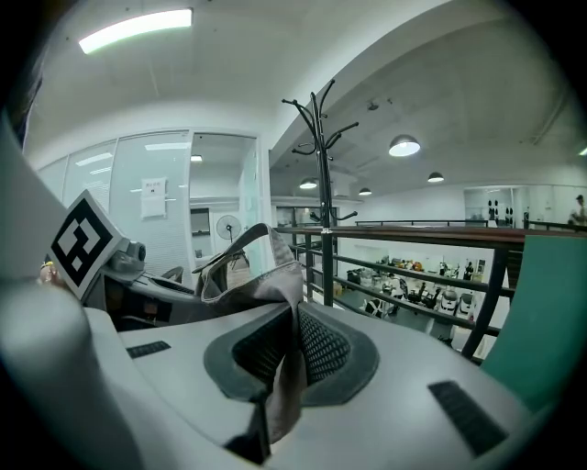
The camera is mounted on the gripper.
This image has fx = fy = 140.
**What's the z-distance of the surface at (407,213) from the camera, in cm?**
Somewhere near 475.0 centimetres.

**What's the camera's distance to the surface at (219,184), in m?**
Close to 3.887 metres.

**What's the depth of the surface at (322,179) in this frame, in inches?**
I'd estimate 23.4 inches.

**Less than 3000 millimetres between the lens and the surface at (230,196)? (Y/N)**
N.

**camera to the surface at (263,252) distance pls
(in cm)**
Depth: 189.7 centimetres.

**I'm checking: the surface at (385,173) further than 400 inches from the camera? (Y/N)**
N.

